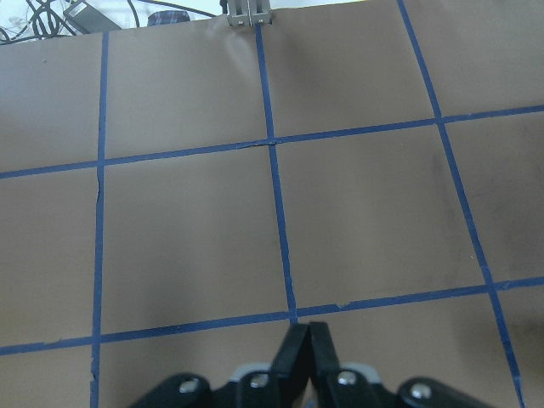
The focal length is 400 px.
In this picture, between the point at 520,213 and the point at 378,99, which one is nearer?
the point at 520,213

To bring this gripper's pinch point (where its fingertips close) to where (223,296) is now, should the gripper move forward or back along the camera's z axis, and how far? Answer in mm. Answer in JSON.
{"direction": "forward", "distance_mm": 327}

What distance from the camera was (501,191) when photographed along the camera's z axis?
0.521m

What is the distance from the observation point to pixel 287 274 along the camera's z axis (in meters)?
0.494

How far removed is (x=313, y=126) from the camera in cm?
56.4

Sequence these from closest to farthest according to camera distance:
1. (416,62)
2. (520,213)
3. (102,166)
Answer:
(520,213) → (102,166) → (416,62)

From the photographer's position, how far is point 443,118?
561mm

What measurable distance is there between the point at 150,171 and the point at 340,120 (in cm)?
27.7

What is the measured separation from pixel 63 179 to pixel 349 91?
42.6cm

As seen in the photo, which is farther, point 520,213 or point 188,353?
point 520,213

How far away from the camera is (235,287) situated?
490mm

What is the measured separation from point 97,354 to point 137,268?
0.357 ft

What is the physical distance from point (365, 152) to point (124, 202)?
0.336 m

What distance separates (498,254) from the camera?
49.3 cm

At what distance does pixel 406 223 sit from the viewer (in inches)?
20.09

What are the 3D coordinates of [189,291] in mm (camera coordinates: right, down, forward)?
(-105, 109, 491)

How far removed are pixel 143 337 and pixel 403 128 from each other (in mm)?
439

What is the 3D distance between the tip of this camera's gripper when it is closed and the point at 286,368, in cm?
4.0

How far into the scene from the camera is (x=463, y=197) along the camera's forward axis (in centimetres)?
52.0

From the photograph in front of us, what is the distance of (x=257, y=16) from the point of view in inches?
24.01

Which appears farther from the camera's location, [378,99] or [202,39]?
[202,39]

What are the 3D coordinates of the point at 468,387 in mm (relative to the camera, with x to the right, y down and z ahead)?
(220, 206, 443)

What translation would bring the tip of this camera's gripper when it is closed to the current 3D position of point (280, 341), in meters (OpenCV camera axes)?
(-0.004, 0.105, 0.307)

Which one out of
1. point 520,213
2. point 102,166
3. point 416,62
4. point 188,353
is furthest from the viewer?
point 416,62

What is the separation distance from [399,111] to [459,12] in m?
0.214

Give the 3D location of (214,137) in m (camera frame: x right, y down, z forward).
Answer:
(-0.084, -0.095, 0.563)

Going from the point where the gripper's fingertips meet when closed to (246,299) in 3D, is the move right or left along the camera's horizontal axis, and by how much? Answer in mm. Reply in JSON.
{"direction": "left", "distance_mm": 46}
